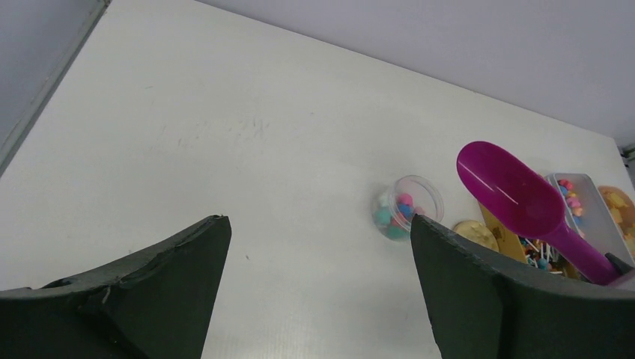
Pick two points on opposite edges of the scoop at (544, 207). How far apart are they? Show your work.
Real size ≈ 5.4 cm
Edge pixels: (521, 235), (558, 192)
Size in the image = √((558 − 521)² + (235 − 192)²) = 57 px
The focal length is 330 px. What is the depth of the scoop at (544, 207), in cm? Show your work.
Distance from the camera = focal length × real size ÷ size in the image = 330 × 5.4 ÷ 57 = 31.3 cm
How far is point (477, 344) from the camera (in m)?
0.085
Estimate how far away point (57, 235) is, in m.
0.362
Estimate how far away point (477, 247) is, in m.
0.101
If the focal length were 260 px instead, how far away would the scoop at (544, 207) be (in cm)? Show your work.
Distance from the camera = focal length × real size ÷ size in the image = 260 × 5.4 ÷ 57 = 24.6 cm
